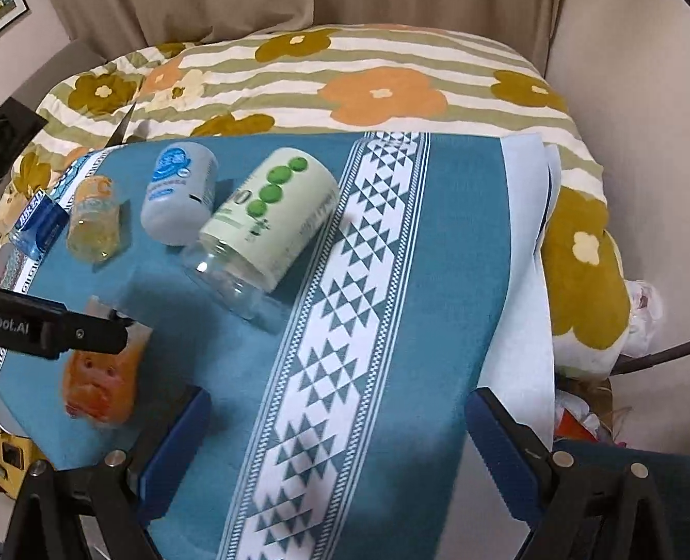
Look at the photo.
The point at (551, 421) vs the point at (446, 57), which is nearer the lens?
Out of the point at (551, 421) and the point at (446, 57), closest to the camera is the point at (551, 421).

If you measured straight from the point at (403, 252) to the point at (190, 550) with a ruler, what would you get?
The distance of the point at (403, 252) from the point at (190, 550) is about 264mm.

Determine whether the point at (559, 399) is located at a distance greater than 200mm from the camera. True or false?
True

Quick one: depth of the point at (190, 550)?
The point at (190, 550) has a depth from the camera of 136mm.

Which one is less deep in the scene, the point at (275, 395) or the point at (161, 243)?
For the point at (275, 395) versus the point at (161, 243), closer to the camera is the point at (275, 395).

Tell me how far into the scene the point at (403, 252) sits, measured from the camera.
The depth at the point at (403, 252) is 225mm.

